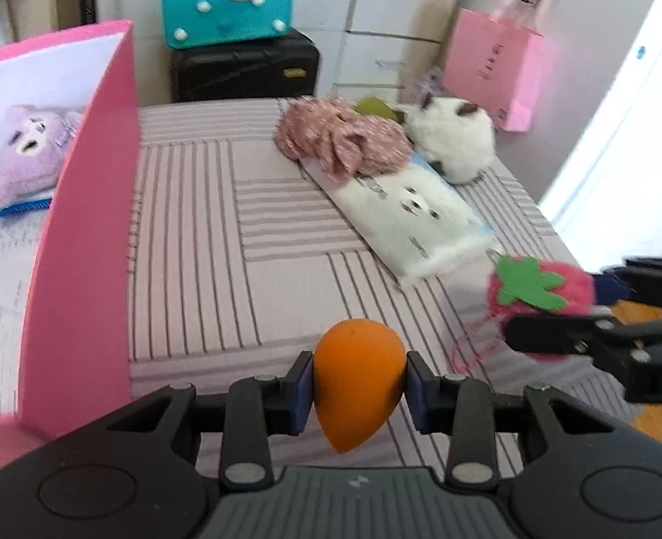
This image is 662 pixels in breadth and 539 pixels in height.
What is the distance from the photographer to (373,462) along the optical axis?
175 mm

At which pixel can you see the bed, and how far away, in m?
(188, 283), 0.223 m

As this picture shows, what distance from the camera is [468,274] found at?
267mm

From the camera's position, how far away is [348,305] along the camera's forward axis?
0.233 meters

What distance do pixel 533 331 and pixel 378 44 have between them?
45.62 inches

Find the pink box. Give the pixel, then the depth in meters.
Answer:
[80,242], 0.127 meters

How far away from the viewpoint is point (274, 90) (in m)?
0.844

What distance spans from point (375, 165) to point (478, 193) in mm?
122

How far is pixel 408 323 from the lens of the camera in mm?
232

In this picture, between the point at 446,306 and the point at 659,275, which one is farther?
the point at 446,306

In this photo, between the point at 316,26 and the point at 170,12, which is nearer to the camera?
the point at 170,12

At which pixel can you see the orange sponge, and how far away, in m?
[357, 382], 0.135 m

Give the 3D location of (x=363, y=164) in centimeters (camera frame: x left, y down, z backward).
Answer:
(-2.2, -7.3, -26.5)

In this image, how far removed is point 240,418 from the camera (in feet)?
0.270

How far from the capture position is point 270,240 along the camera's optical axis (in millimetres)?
254

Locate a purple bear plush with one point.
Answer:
(28,159)

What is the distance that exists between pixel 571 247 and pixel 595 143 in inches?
16.09

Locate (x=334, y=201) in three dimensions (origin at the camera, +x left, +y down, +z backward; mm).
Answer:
(-2, -50, -279)

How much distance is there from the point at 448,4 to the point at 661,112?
28.59 inches

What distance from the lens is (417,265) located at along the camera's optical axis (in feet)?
0.789

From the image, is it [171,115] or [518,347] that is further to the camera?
[171,115]
